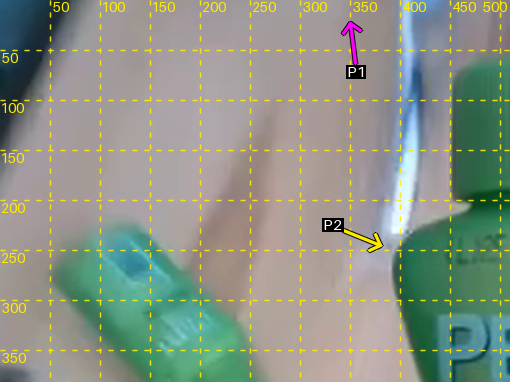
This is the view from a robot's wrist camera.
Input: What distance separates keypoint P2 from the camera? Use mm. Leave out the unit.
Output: 322
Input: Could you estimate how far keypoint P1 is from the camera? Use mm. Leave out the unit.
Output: 400
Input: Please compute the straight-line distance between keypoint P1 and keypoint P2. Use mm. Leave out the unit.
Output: 126
